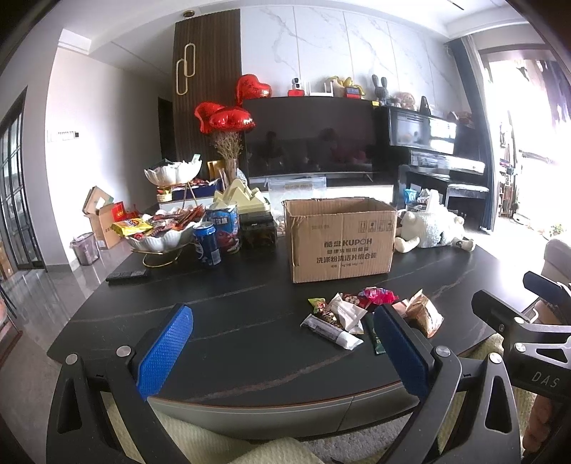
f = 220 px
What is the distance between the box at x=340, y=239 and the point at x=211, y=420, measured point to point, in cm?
39.4
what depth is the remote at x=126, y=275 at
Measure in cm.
50.3
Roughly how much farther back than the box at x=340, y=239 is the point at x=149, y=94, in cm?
214.2
